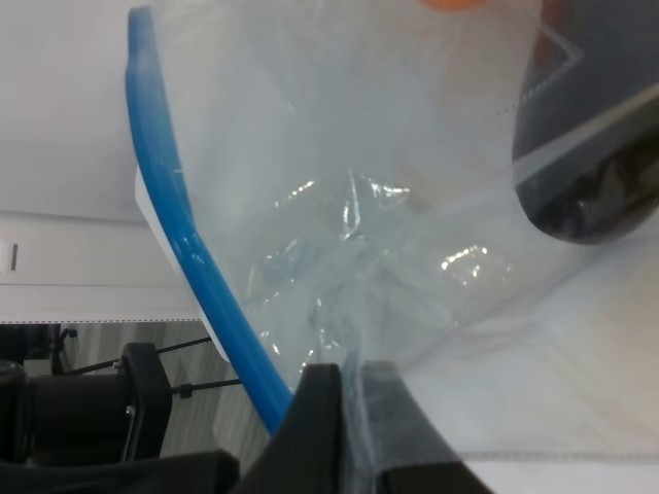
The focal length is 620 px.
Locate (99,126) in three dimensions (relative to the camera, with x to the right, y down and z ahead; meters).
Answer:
(-0.334, -0.182, 0.915)

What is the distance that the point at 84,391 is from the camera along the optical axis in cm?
61.0

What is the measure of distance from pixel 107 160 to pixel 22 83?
156mm

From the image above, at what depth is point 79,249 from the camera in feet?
5.008

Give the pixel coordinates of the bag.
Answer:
(412, 206)

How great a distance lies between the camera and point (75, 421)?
0.597 m

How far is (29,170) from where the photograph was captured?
914mm

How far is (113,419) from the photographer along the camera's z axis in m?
0.609

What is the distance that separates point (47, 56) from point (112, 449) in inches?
20.87

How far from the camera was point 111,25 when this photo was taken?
0.849m

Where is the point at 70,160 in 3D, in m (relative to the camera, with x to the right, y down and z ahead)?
(-0.381, -0.134, 0.928)

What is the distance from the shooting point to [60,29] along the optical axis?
32.50 inches

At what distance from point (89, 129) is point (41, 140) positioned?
6.6cm

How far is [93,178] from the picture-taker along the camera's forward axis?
3.138ft

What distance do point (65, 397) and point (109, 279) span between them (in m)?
1.050
